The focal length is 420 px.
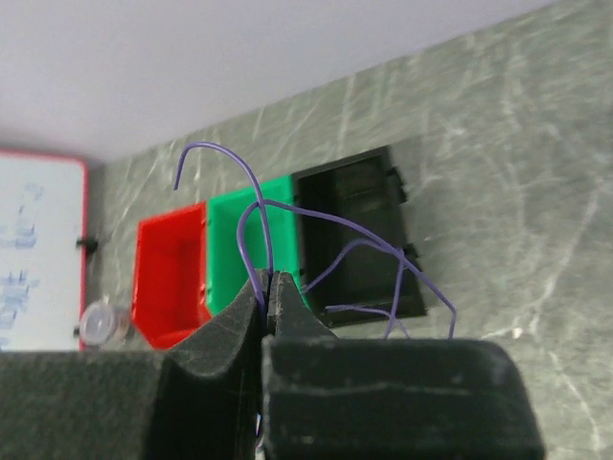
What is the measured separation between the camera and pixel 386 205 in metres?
0.521

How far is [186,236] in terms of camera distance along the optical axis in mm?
610

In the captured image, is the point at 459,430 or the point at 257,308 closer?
the point at 459,430

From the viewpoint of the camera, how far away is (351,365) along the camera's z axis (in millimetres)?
33

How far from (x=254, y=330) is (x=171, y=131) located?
2.259 feet

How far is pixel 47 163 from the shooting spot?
71.9 centimetres

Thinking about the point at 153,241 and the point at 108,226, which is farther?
the point at 108,226

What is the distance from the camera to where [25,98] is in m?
0.615

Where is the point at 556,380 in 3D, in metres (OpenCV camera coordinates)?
(0.234, 0.142, 0.397)

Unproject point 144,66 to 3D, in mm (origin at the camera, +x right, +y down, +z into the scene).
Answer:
(-229, -230, 573)

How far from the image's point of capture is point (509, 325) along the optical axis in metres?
0.428

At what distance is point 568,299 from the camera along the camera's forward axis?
41.4 centimetres

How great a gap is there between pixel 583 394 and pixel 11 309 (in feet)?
2.388

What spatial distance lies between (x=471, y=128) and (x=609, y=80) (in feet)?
0.481

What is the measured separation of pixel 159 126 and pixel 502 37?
531mm

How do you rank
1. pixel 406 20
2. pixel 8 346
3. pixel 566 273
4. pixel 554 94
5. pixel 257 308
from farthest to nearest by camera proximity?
1. pixel 8 346
2. pixel 406 20
3. pixel 554 94
4. pixel 566 273
5. pixel 257 308

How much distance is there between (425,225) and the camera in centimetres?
49.5
